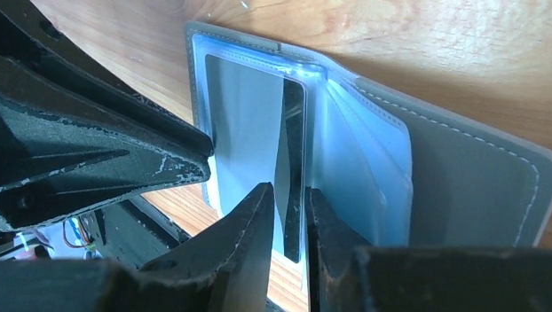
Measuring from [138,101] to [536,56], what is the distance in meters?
0.143

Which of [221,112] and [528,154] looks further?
[221,112]

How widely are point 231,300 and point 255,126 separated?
0.096 metres

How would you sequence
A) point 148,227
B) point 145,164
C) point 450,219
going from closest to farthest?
1. point 450,219
2. point 145,164
3. point 148,227

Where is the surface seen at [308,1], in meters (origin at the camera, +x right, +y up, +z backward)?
(0.011, 0.053, -0.128)

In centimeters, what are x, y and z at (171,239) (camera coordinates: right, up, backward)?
(-8.4, -6.8, -31.6)

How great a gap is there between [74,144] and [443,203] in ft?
0.448

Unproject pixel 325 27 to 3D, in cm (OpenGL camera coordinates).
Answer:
(1.7, 4.3, -12.7)

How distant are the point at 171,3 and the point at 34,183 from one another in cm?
10.1

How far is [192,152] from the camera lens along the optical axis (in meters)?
0.167

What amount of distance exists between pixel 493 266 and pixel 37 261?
4.1 cm

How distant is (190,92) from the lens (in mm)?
203

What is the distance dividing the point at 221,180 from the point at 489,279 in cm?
17.3

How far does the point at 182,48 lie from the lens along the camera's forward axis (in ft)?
0.637

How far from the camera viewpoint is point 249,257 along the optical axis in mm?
94

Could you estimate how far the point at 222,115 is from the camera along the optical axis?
17.7 centimetres

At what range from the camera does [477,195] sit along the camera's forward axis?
0.345 ft

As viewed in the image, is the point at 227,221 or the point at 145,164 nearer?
the point at 227,221

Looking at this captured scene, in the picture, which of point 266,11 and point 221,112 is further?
point 221,112

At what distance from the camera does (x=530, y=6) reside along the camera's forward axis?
0.083 metres

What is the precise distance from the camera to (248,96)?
0.515 ft

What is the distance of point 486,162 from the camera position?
100mm

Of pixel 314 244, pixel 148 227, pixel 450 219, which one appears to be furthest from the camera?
pixel 148 227
